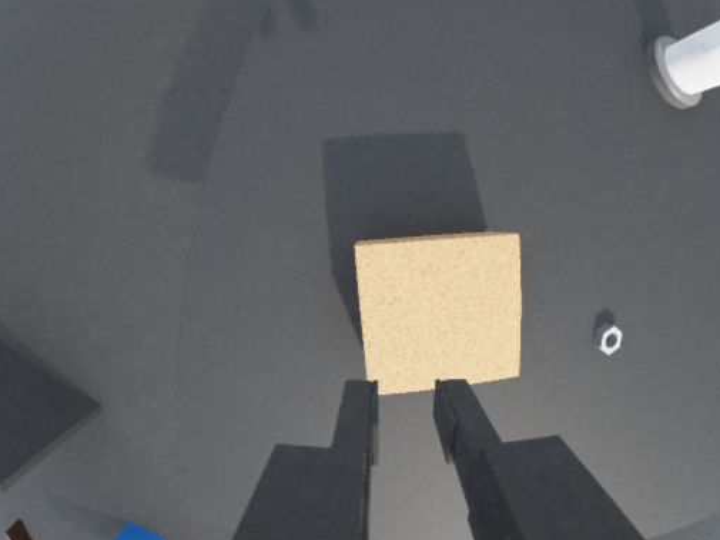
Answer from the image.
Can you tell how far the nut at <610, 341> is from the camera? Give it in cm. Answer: roughly 28 centimeters
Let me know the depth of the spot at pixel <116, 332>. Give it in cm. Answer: roughly 95 centimeters
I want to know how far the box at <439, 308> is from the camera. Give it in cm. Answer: roughly 22 centimeters
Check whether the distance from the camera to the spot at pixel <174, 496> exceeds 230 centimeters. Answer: no
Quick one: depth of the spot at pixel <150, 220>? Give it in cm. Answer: roughly 91 centimeters
